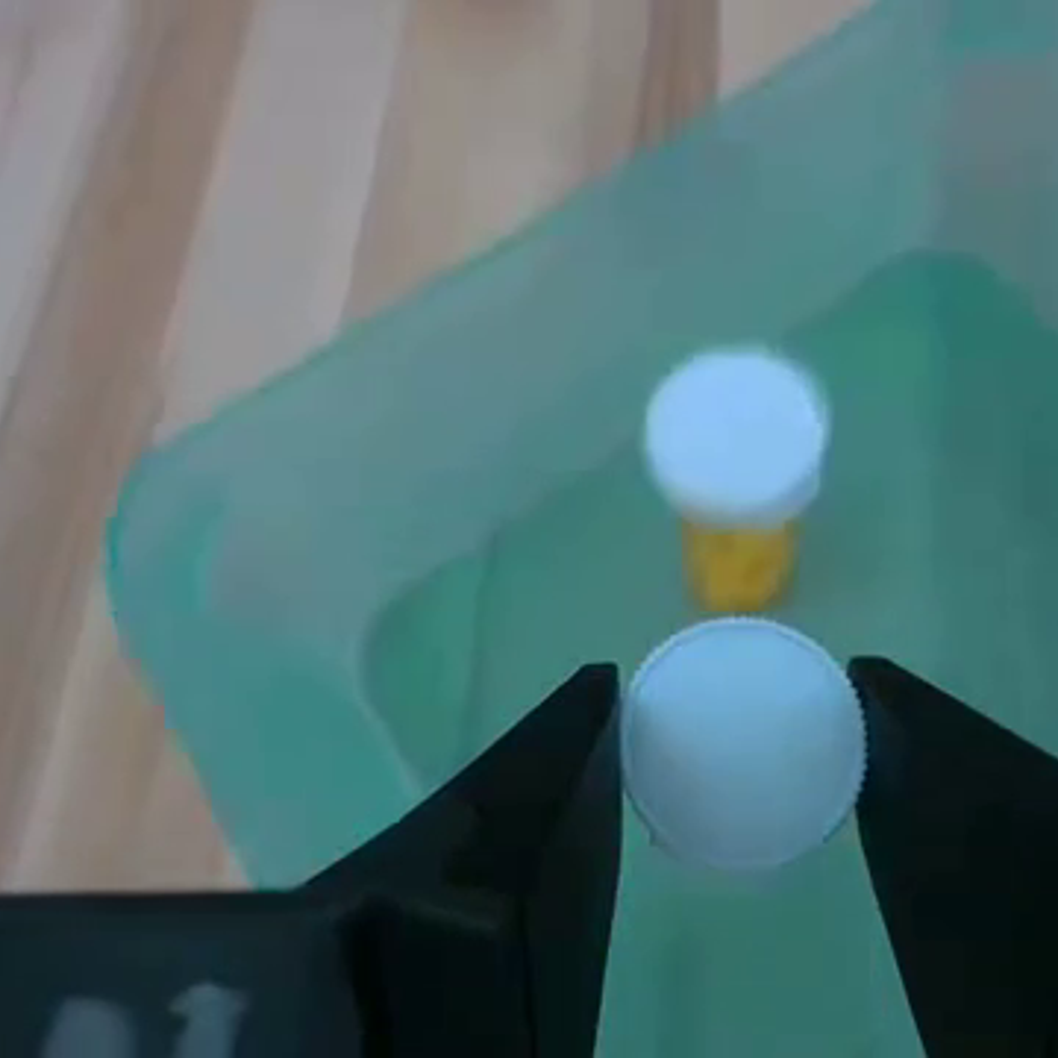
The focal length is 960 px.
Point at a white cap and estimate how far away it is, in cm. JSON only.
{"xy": [742, 715], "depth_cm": 10.2}
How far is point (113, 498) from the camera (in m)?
0.22
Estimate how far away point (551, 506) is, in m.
0.20
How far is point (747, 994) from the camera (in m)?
0.17
